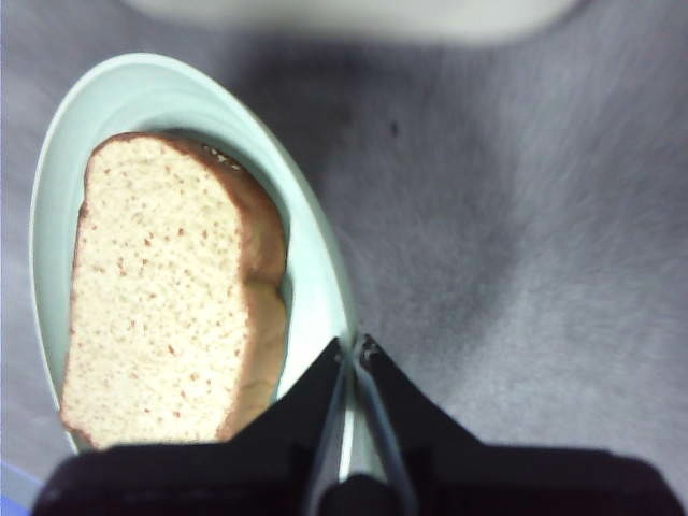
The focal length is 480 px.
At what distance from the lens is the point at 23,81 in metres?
0.330

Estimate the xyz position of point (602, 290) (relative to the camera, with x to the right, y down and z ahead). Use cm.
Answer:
(10.6, 1.5, 20.8)

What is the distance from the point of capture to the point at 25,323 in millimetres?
321

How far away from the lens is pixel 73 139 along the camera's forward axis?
18.8cm

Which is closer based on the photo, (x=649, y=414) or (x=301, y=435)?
(x=301, y=435)

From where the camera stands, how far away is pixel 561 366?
212 millimetres

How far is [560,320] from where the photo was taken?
0.699 feet

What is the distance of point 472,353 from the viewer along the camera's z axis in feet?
0.738

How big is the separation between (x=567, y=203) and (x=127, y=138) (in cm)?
17.9

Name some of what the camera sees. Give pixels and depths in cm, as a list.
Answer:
- bread [173, 302]: 17.3 cm

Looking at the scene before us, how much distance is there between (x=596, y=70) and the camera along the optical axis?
0.211 meters

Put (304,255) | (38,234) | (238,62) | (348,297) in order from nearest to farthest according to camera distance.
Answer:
1. (348,297)
2. (304,255)
3. (38,234)
4. (238,62)

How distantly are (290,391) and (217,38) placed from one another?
24.2 centimetres

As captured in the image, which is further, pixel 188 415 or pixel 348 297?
pixel 188 415

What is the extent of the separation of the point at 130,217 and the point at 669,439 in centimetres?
22.8

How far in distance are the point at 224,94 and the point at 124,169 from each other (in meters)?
0.055

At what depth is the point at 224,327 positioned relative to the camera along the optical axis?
16.4 centimetres

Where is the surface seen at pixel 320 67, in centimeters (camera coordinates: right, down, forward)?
(-1.7, -9.9, 25.4)
